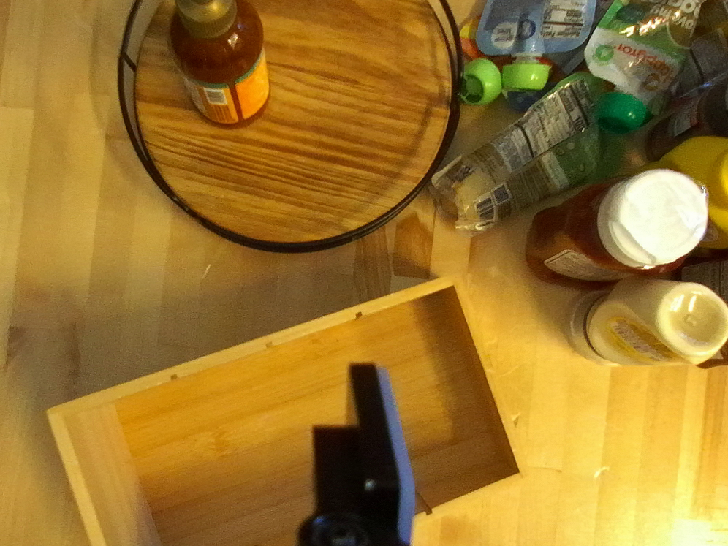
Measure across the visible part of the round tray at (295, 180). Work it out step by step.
Actual span ≈ 24.3 cm
Opposite edges: (119, 91), (456, 91)
Apparent span = 456 - 119 = 337 px
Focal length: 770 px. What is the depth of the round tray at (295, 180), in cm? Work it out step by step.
Depth = focal length · actual span / apparent span = 770 · 24.3 / 337 = 55.5 cm
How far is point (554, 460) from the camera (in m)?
0.568
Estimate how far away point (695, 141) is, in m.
0.480
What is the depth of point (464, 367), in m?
0.551
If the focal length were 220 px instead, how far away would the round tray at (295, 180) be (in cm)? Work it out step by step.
Depth = focal length · actual span / apparent span = 220 · 24.3 / 337 = 15.9 cm
